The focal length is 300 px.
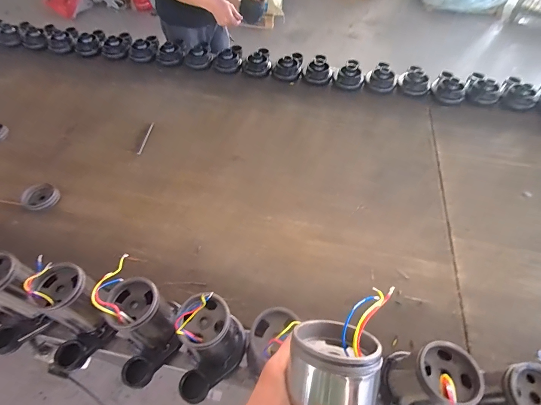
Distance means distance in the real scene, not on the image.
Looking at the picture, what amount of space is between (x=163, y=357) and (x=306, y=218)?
0.479 metres

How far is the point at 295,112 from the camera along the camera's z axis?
1150 millimetres

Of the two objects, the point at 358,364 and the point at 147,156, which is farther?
the point at 147,156

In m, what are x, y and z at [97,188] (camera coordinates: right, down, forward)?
(-0.495, -0.039, 0.857)

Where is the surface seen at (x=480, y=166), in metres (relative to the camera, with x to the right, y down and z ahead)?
(0.676, -0.117, 0.964)

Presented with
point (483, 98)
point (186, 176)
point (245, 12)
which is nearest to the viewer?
point (186, 176)

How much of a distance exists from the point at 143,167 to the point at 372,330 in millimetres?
791

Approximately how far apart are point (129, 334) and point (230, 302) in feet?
0.715

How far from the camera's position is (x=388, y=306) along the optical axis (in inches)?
27.91

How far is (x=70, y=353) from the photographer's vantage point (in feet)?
2.014

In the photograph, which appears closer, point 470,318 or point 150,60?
point 470,318

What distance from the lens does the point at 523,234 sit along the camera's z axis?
2.735 feet

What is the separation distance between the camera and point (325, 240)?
2.667 feet

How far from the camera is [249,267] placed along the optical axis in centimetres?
75.7

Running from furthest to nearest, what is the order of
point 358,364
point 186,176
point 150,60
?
point 150,60
point 186,176
point 358,364

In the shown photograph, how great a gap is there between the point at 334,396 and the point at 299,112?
1.015 metres

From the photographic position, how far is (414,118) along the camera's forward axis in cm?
110.5

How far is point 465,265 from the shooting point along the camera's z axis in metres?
0.768

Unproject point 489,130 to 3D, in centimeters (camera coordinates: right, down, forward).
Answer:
(78.4, -25.9, 106.9)

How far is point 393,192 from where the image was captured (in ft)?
2.929

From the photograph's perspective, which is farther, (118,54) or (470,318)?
(118,54)

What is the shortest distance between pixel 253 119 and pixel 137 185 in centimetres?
48.5

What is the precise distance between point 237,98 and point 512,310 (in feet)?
3.564
